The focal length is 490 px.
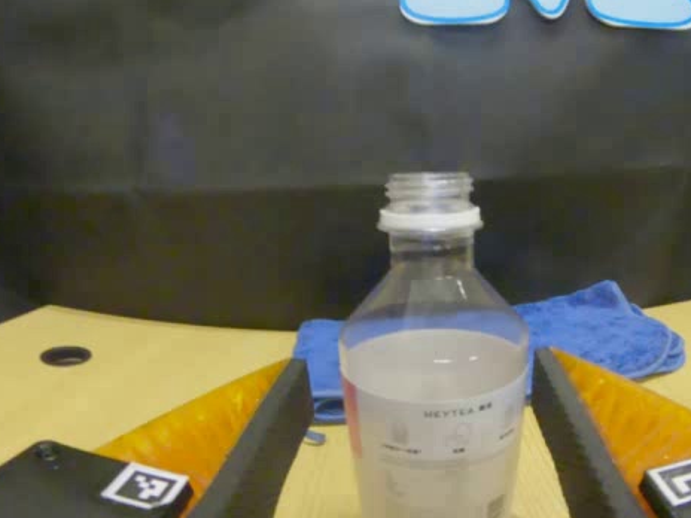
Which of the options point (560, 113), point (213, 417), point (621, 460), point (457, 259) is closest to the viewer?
point (621, 460)

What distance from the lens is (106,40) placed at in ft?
1.46

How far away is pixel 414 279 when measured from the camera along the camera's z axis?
14.9cm

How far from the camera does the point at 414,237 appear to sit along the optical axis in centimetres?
14.6

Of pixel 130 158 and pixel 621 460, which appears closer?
pixel 621 460

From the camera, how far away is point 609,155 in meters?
0.45

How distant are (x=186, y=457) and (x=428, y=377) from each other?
0.07 m

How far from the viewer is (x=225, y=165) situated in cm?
47.2

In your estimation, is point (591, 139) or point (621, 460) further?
point (591, 139)

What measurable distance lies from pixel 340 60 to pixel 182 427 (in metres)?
0.43

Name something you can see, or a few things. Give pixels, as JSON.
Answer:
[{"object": "water bottle", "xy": [434, 417]}]

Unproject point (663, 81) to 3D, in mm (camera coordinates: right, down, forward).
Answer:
(364, -215, 418)

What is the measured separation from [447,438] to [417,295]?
5.3 centimetres

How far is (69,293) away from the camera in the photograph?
1.735ft

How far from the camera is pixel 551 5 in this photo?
41.0 cm

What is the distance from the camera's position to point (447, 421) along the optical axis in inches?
5.32

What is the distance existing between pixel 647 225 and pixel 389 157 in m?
0.31

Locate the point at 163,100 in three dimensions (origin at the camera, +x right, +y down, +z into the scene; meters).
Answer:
(-0.202, -0.181, 0.459)
